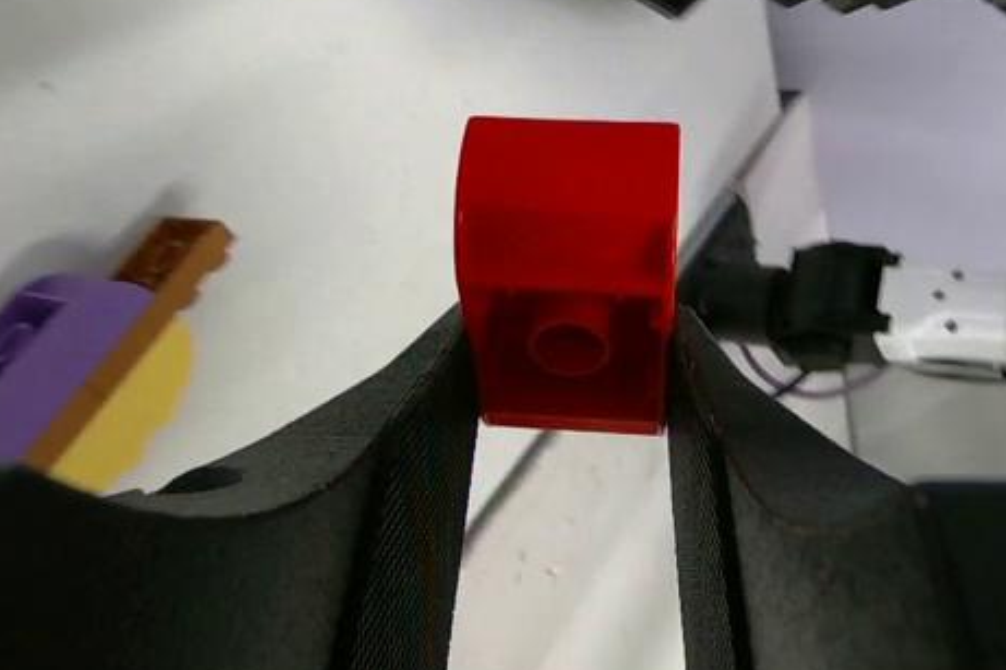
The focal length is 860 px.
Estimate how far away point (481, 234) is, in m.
0.121
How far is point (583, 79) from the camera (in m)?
0.523
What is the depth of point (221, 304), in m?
0.315
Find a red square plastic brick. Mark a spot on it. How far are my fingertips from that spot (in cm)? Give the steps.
Where the fingertips would meet: pixel (571, 319), depth: about 14.9 cm
Red square plastic brick: pixel (568, 201), depth: about 11.9 cm
Forward = object depth - fingertip depth = 11.9 - 14.9 = -3.0 cm
Right of the fingertips: about 0.1 cm
Down from the fingertips: about -2.0 cm
Straight-line distance = sqrt(forward^2 + right^2 + down^2) = sqrt((-3.0)^2 + 0.1^2 + (-2.0)^2) = 3.6 cm
